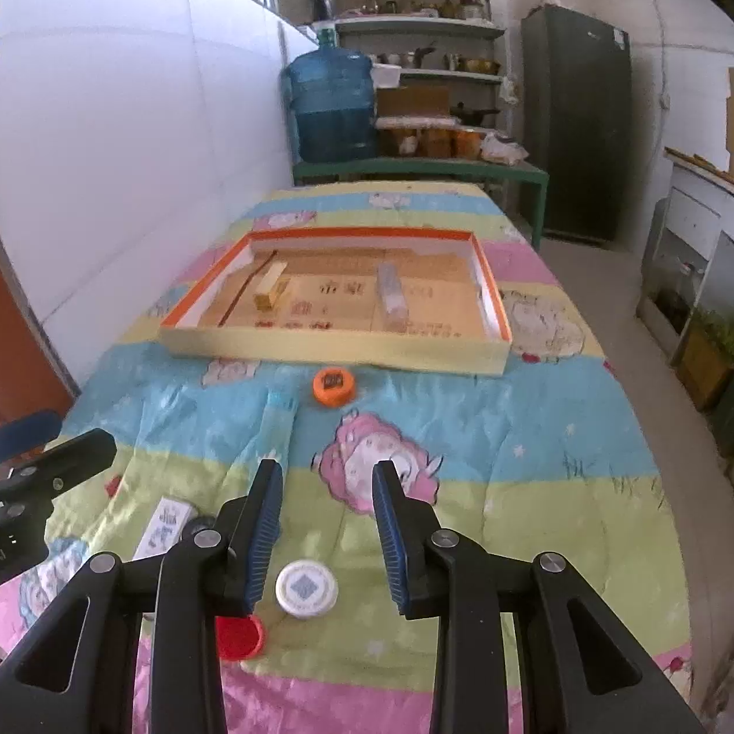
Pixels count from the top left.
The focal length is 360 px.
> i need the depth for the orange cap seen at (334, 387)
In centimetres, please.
25.6 centimetres.
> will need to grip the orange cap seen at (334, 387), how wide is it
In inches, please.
1.2 inches.
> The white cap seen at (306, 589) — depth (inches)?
6.0 inches.
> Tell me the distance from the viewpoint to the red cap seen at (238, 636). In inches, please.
5.5 inches.
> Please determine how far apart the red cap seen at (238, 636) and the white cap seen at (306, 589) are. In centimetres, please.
4.5 centimetres.
